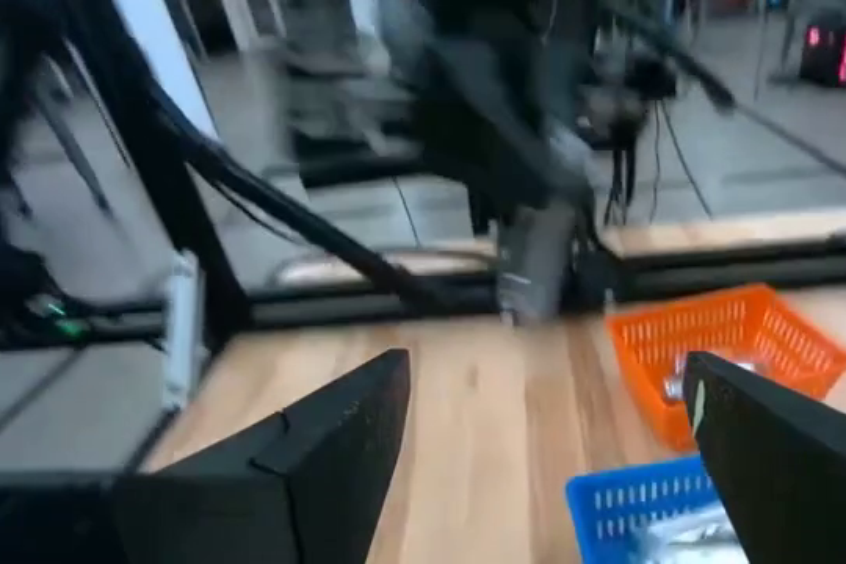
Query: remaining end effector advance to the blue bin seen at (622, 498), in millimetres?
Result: 140 mm
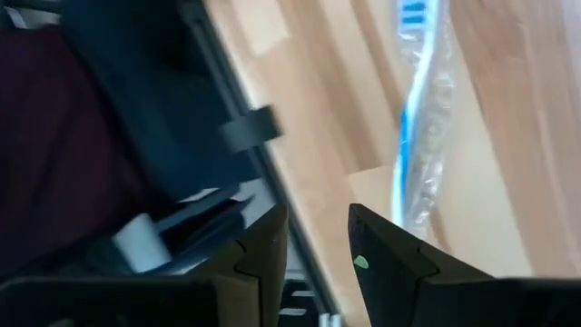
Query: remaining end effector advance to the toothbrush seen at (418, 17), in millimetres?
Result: 72 mm
